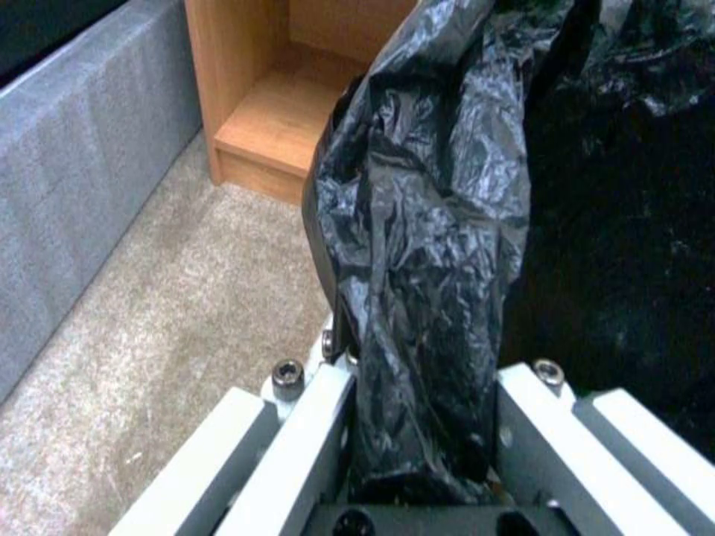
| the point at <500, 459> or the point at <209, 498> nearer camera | point at <209, 498> |
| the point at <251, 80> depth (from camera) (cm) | 63.2 |
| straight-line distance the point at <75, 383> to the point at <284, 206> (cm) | 32.5 |
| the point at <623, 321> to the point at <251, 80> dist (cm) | 60.5 |
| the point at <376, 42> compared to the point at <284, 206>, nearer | point at <284, 206> |
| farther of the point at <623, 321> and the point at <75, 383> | point at <75, 383> |
